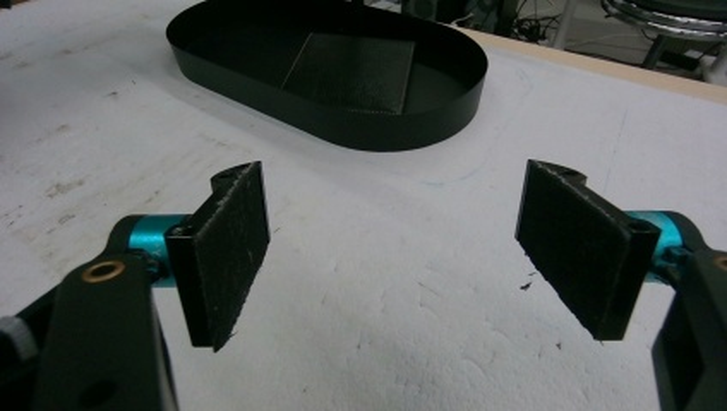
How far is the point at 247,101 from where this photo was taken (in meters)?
0.289

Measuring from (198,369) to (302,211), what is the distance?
9.6 cm

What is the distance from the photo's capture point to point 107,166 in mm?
249

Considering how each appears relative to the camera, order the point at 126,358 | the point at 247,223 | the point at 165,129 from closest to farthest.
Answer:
the point at 126,358, the point at 247,223, the point at 165,129

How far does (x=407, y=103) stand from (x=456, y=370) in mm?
199

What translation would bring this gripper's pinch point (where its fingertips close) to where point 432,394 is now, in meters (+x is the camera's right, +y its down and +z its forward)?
(0.019, 0.069, 0.036)

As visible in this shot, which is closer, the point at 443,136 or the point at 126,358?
the point at 126,358

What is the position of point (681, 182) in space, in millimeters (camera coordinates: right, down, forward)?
(195, -14, 226)

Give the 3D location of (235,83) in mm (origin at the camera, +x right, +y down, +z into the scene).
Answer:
(-97, -93, 282)

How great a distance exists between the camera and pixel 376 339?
0.164 m

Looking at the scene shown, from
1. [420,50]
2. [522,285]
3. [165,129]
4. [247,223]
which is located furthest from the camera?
[420,50]

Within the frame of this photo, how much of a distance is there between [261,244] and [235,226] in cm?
2.1

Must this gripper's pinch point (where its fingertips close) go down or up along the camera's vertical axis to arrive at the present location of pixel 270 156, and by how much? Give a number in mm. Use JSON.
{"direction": "up", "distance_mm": 39}

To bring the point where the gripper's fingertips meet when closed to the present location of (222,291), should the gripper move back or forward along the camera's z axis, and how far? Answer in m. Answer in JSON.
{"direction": "back", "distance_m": 0.030}

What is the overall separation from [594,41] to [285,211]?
6.752ft

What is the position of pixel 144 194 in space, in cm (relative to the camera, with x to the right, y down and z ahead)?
(-13.5, -0.7, 23.0)

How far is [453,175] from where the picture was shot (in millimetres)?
234

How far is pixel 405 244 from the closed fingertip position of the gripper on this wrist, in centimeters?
8.9

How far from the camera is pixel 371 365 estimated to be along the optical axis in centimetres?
15.7

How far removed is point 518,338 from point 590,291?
0.304 feet

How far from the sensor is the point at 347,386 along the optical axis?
15.1cm

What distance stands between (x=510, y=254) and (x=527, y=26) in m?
1.901

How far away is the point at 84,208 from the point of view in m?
0.223

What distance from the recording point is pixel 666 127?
0.263 metres

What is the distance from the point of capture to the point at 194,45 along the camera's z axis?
14.52 inches

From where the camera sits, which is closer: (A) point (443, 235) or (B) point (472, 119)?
(A) point (443, 235)
